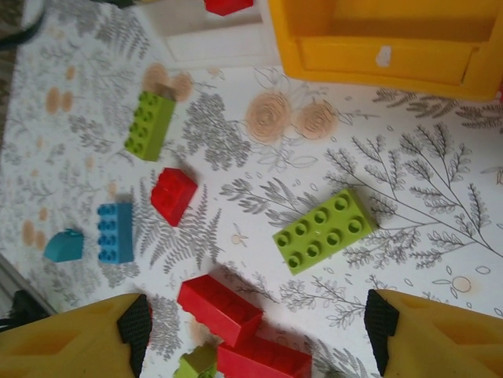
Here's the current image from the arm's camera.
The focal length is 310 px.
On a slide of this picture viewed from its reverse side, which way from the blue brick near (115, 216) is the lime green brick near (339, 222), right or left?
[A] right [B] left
B
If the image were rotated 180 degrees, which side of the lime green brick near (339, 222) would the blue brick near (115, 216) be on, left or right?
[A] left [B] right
B
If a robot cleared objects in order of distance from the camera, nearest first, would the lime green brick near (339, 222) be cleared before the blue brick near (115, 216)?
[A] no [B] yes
B
